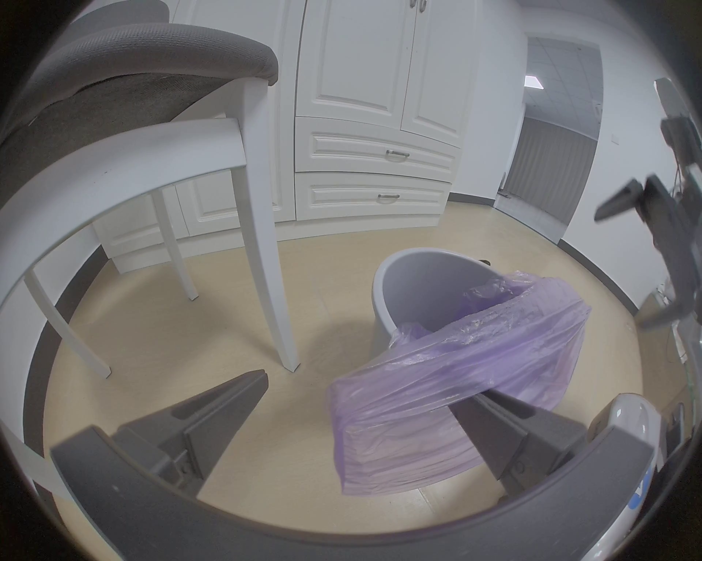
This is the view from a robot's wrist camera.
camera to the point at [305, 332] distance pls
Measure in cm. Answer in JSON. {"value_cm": 41.8}
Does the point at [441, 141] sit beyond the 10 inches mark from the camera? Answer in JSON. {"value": true}
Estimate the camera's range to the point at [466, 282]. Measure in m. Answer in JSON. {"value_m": 0.279}
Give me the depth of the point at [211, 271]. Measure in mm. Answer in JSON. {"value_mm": 549}
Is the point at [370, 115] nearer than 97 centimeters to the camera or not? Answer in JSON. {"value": true}
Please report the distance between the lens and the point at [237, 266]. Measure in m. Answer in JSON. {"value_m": 0.583}
